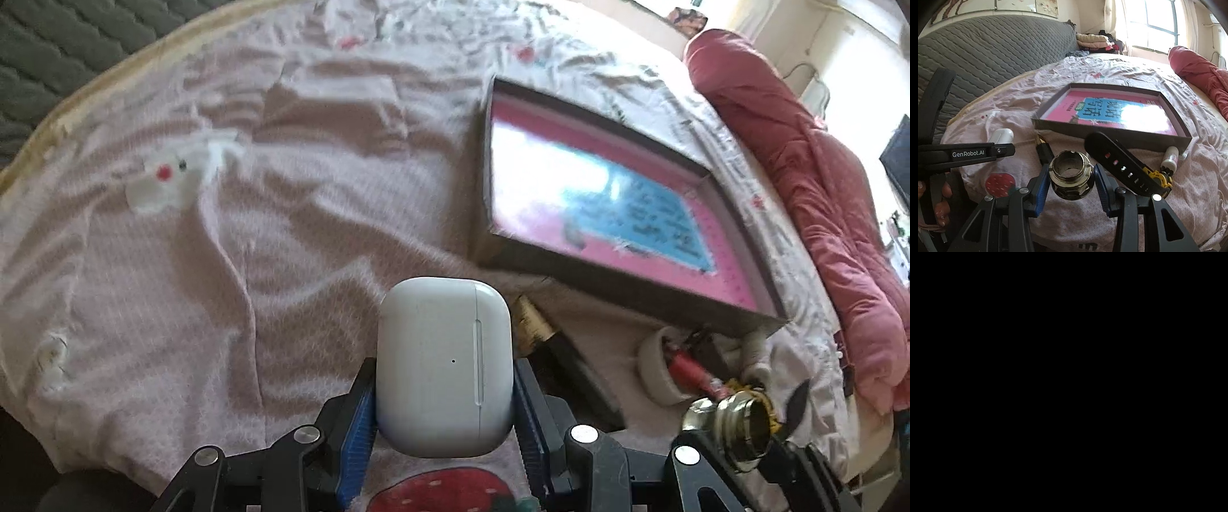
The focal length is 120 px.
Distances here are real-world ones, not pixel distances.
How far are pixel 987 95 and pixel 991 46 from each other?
1.148ft

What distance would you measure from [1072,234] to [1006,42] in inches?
37.31

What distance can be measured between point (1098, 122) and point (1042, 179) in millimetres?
182

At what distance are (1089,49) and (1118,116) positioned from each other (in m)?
1.845

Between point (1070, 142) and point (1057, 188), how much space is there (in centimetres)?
11.5

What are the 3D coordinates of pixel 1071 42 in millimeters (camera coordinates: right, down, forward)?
(-23, -1117, 1365)

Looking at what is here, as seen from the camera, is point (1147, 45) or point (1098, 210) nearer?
point (1098, 210)

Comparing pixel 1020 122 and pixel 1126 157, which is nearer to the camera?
pixel 1126 157

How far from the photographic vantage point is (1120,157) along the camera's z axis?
79 mm

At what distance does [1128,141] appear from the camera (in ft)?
0.591

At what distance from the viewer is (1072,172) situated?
0.119 meters

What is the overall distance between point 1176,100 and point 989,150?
531mm

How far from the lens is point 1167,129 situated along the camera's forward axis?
20.3 centimetres

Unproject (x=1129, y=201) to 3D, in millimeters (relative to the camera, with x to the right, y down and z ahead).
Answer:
(34, 45, 58)

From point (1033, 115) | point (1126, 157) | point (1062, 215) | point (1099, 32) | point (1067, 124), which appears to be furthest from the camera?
point (1099, 32)

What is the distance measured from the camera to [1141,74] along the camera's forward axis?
55.4cm

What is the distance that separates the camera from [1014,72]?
70.7 centimetres

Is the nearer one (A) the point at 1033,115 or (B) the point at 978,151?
(B) the point at 978,151

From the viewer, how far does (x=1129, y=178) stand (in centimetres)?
8.1

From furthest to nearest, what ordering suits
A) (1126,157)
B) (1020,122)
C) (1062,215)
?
(1020,122), (1062,215), (1126,157)

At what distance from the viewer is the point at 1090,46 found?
161.7cm

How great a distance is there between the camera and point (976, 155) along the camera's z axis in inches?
3.21

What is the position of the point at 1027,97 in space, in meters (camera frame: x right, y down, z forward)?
(-0.144, -0.094, 0.368)
